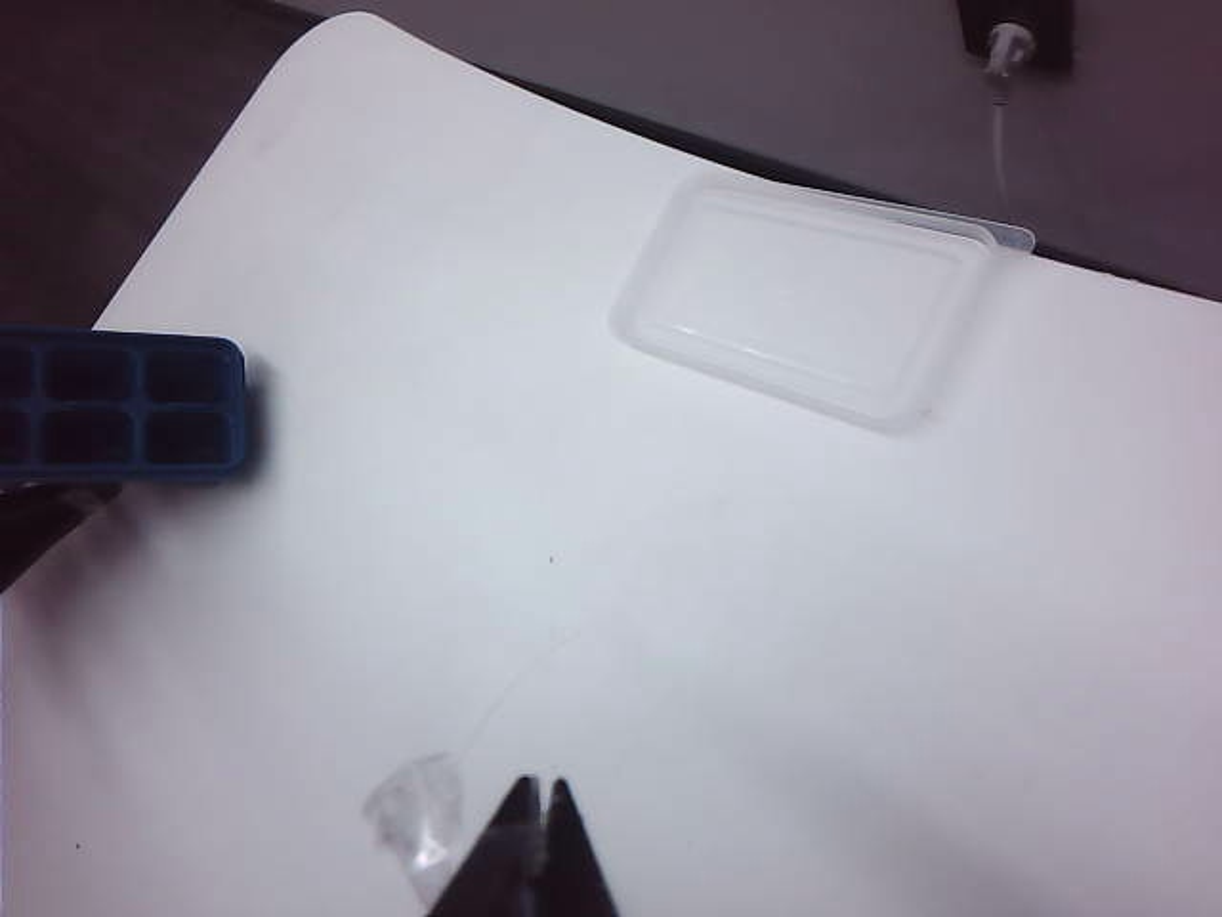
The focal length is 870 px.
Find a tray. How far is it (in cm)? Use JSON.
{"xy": [121, 402], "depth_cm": 34.3}
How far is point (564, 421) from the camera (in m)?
0.310
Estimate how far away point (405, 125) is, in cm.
40.9
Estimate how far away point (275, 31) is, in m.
1.809
